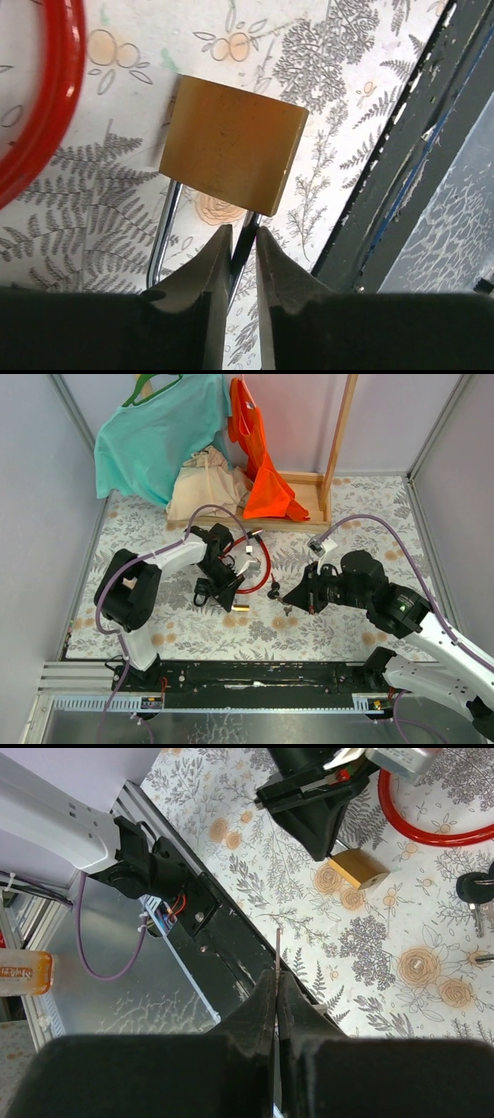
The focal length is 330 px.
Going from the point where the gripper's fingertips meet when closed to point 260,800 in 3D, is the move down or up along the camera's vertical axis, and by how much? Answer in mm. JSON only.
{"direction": "up", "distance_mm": 137}

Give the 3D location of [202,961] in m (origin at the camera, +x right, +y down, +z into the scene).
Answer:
(-0.064, 0.042, 0.504)

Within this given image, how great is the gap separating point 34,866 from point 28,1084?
841 mm

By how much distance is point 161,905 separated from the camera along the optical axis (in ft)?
1.92

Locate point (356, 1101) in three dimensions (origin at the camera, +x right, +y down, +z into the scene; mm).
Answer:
(10, 15, 29)

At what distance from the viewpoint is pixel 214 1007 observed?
18.71 inches

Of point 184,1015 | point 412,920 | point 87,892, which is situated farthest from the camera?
point 87,892

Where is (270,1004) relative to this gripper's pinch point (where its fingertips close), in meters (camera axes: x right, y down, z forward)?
(-0.007, 0.002, -0.047)

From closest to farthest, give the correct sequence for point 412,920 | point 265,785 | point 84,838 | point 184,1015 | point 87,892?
1. point 265,785
2. point 412,920
3. point 84,838
4. point 184,1015
5. point 87,892

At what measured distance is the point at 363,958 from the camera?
0.36m

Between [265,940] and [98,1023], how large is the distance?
0.40m

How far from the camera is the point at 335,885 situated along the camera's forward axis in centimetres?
39.2

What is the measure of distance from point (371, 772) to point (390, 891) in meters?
0.14

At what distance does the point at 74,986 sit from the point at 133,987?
20.0 cm

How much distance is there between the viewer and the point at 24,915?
36.61 inches

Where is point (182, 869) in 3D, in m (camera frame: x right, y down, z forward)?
(-0.099, -0.100, 0.540)

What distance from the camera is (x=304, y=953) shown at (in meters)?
0.41

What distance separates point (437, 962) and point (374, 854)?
138 millimetres

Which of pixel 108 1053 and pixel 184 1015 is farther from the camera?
pixel 184 1015

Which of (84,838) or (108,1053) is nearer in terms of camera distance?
(108,1053)

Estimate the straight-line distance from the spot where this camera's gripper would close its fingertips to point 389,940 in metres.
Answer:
0.24

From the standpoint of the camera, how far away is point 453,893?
31.1cm

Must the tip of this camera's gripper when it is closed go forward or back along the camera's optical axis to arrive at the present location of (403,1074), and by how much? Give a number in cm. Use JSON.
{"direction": "back", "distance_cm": 11.8}

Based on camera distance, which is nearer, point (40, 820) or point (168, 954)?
point (40, 820)

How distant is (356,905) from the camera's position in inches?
14.67

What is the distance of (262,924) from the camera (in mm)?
450

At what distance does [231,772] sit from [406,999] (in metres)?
0.42
